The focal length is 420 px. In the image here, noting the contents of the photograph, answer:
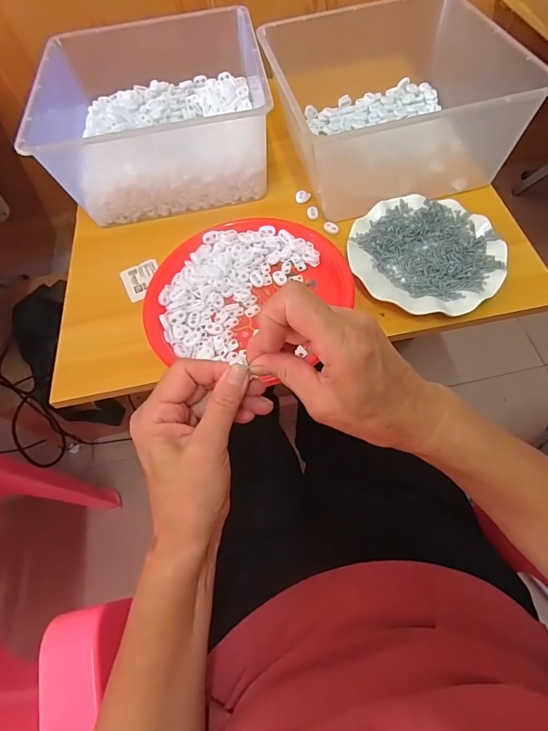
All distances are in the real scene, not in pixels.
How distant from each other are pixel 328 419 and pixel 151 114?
2.016 feet

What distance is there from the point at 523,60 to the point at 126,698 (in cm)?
70.9

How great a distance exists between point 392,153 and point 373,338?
0.47m

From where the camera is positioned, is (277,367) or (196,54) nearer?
(277,367)

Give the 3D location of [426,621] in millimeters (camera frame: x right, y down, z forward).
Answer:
(116, 191, 325)

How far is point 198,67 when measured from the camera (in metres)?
0.63

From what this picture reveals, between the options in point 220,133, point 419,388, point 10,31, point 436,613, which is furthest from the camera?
point 10,31

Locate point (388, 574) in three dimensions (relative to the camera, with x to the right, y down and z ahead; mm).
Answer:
(96, 171, 356)

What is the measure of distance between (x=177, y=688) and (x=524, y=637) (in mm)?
257

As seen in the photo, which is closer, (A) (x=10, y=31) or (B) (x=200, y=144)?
(B) (x=200, y=144)

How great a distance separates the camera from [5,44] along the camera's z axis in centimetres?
76.1

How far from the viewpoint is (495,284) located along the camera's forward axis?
0.45m

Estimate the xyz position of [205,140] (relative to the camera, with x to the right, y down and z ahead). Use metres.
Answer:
(-0.083, -0.278, 0.494)

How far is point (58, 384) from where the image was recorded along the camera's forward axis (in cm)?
49.4

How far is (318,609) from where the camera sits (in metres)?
0.35

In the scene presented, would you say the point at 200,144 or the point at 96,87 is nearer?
the point at 200,144

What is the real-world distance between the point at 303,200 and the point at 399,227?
14.6 cm

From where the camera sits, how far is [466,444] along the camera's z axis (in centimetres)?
25.8

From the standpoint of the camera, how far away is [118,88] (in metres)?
0.64

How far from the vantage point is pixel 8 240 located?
105.1cm

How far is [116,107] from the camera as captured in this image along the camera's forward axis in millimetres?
630

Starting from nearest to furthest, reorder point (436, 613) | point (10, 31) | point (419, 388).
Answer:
point (419, 388)
point (436, 613)
point (10, 31)

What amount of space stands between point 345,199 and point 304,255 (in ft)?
0.41
